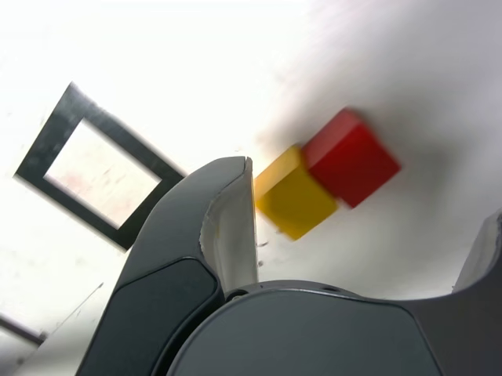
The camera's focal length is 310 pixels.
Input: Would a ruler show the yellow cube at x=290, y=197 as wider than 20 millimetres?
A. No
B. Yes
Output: B
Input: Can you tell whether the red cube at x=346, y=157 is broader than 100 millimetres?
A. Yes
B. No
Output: B
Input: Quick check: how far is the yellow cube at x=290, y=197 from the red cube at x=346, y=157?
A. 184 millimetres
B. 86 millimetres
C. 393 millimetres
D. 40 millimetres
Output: D
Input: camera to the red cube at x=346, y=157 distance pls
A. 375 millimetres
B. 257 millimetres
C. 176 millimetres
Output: C
